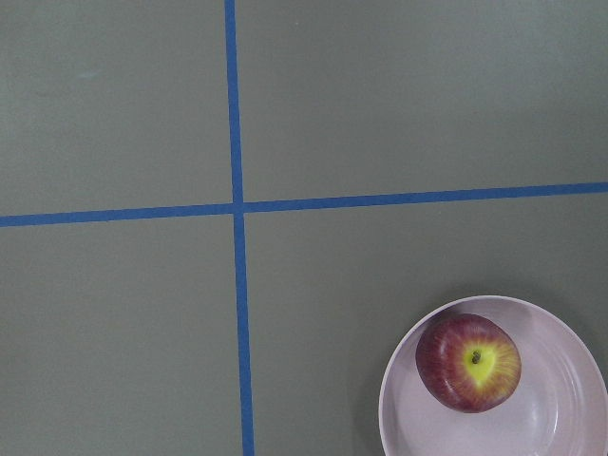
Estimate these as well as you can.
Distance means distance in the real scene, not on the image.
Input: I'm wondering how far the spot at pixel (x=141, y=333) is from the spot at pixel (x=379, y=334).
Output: My estimate is 222 mm.
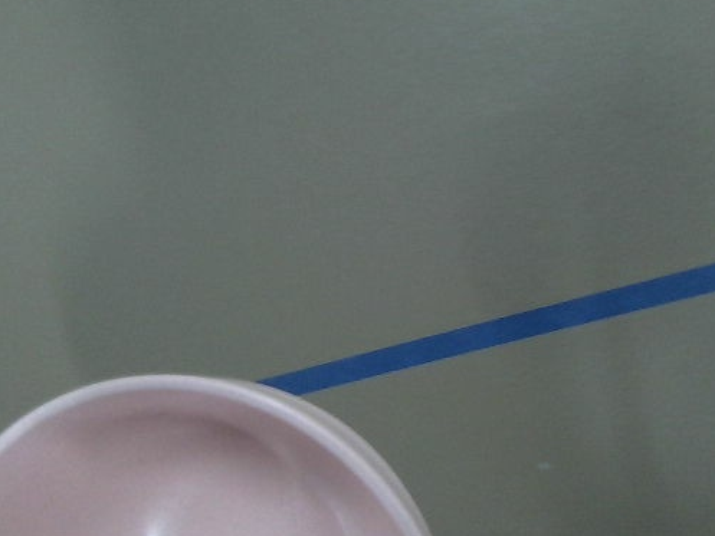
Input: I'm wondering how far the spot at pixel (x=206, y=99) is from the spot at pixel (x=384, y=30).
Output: My estimate is 80 mm.
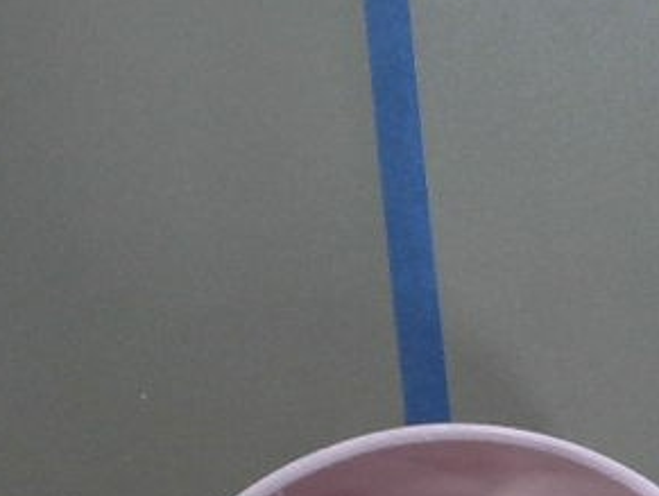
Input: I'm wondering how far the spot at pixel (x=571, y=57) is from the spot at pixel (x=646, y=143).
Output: My estimate is 26 mm.
